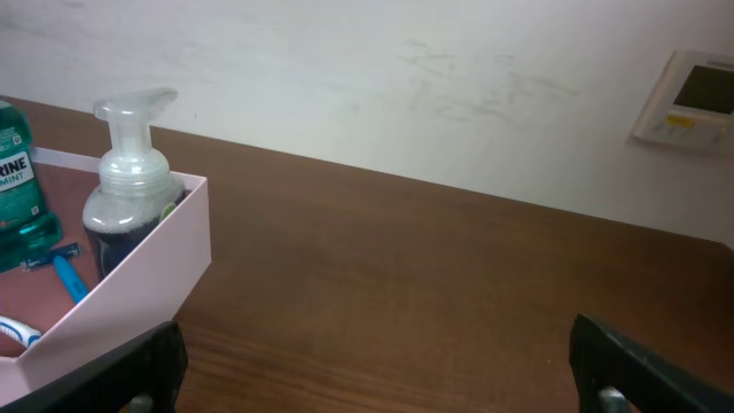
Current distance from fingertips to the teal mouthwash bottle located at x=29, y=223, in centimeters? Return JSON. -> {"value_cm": 36.7}
